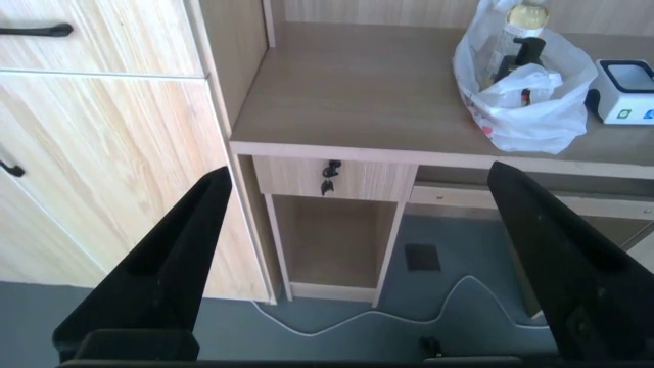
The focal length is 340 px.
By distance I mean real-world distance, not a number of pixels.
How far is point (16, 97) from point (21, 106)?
17mm

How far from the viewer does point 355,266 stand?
38.46 inches

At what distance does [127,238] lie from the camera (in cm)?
76.2

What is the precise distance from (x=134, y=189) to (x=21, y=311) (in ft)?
2.348

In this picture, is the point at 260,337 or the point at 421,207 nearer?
the point at 260,337

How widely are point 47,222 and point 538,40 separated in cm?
98.9

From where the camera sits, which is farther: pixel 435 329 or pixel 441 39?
pixel 435 329

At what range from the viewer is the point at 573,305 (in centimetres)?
8.5

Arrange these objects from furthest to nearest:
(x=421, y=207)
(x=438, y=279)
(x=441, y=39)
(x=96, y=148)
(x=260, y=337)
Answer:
1. (x=421, y=207)
2. (x=438, y=279)
3. (x=260, y=337)
4. (x=441, y=39)
5. (x=96, y=148)

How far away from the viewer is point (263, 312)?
99.9 centimetres

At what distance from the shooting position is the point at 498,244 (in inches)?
45.20

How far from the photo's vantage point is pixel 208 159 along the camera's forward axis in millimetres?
568

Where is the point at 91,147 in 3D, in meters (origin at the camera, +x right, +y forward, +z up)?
(-0.384, 0.565, 0.070)

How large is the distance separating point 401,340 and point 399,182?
1.889 ft

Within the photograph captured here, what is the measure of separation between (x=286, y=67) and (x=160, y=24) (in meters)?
0.294

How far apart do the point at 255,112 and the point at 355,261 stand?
567mm

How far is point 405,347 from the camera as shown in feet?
3.109

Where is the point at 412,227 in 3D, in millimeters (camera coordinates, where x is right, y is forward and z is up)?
(311, 1185, -132)

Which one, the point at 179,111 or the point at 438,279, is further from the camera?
the point at 438,279

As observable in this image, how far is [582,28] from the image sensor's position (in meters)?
0.794

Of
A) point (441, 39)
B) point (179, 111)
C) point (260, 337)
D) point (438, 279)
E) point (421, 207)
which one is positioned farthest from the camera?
point (421, 207)

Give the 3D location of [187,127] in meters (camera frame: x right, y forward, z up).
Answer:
(-0.208, 0.521, 0.096)

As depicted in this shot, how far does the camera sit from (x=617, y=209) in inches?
23.87
